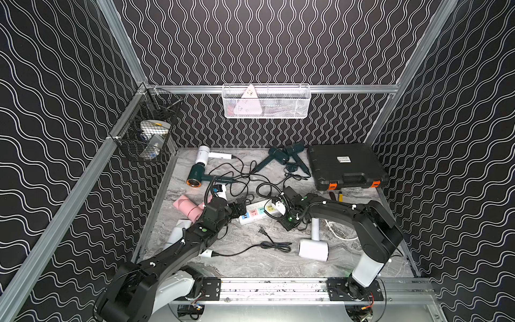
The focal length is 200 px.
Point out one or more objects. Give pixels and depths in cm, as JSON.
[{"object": "black cable front left dryer", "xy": [283, 247], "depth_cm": 85.3}, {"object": "pink triangle card", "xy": [249, 103], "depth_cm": 88.5}, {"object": "black wire mesh basket", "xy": [144, 131], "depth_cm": 83.0}, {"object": "black plastic tool case", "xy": [334, 166], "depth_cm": 106.9}, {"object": "white bottle in mesh basket", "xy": [152, 150], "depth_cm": 83.8}, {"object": "small white hair dryer", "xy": [203, 154], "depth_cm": 113.6}]
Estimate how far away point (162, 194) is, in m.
1.071
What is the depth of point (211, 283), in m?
0.771
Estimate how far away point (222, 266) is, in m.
0.820
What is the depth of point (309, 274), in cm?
79.9
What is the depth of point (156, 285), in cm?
42.4
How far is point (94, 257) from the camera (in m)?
0.666
